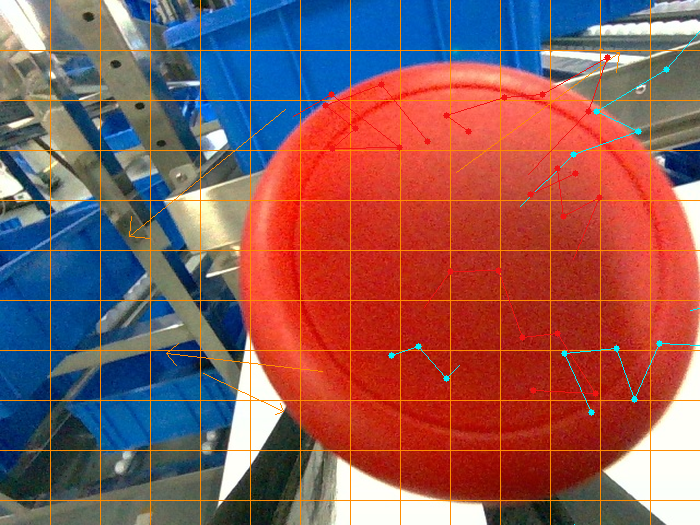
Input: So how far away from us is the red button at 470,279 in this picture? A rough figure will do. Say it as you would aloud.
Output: sixty-two millimetres
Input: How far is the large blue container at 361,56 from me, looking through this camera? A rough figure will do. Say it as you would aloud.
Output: four hundred twelve millimetres
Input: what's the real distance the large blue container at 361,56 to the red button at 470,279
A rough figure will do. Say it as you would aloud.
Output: four hundred six millimetres
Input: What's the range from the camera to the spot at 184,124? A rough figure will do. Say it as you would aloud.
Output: five hundred ninety-five millimetres
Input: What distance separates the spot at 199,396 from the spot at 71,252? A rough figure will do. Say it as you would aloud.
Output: four hundred forty-five millimetres
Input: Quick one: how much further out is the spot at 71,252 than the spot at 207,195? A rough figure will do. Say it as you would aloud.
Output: two hundred ninety-four millimetres
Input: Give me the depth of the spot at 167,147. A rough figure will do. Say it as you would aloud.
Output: five hundred seventy-six millimetres
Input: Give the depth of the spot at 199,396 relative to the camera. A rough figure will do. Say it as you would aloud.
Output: one thousand thirty-four millimetres
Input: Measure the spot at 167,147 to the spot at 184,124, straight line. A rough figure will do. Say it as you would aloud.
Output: forty-three millimetres
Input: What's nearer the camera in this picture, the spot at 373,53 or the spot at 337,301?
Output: the spot at 337,301
